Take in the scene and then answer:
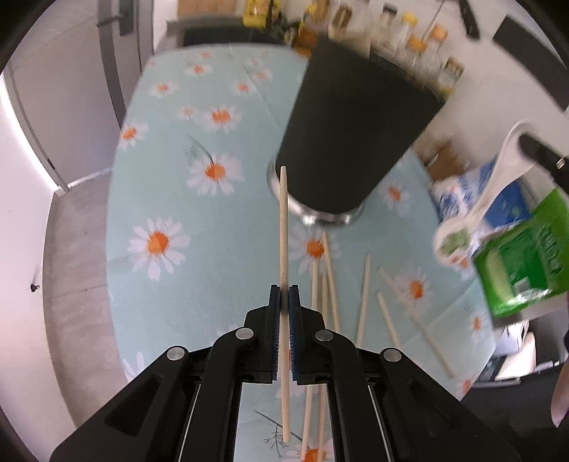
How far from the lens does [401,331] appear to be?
192 mm

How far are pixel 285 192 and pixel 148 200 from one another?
147mm

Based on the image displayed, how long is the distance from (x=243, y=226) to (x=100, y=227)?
4.306 feet

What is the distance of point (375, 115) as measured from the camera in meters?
0.112

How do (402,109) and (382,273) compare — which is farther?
(382,273)

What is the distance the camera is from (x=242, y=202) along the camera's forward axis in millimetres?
214

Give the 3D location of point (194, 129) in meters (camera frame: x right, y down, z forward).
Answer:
(-0.120, -0.142, 0.245)

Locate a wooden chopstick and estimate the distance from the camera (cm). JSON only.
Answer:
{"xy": [283, 227], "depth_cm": 14.0}

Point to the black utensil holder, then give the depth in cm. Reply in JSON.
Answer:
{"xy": [356, 142], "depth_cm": 13.5}

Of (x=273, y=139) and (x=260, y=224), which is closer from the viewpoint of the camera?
(x=260, y=224)

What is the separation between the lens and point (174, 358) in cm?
6.1

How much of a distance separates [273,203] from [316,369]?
0.176 metres

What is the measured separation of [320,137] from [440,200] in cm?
25.3

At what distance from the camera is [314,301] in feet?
0.613

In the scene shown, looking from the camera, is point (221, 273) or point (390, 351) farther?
point (221, 273)

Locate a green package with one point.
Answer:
(523,256)

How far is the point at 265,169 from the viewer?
239mm

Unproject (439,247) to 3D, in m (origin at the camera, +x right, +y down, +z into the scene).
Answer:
(0.089, 0.006, 0.105)

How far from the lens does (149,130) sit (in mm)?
230

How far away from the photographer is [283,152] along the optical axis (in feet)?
0.644
